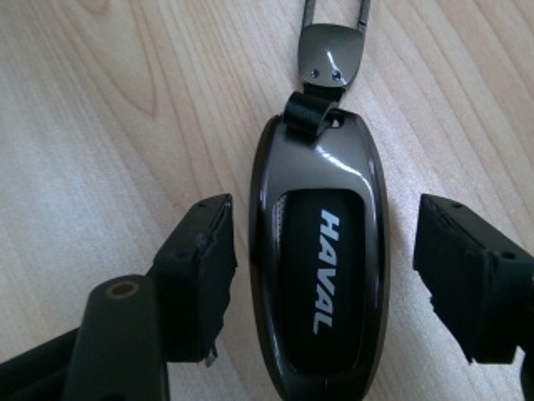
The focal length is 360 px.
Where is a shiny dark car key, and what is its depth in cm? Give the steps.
Position in the image: (317, 246)
Edges: (251, 200), (384, 200)
Size in pixels = 384 - 251 = 133 px
Physical size ≈ 3.5 cm
Depth = focal length × physical size / size in pixels = 360 × 3.5 / 133 = 9.5 cm
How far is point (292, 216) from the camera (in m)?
0.104
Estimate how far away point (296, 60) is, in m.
0.123
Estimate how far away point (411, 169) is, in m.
0.121
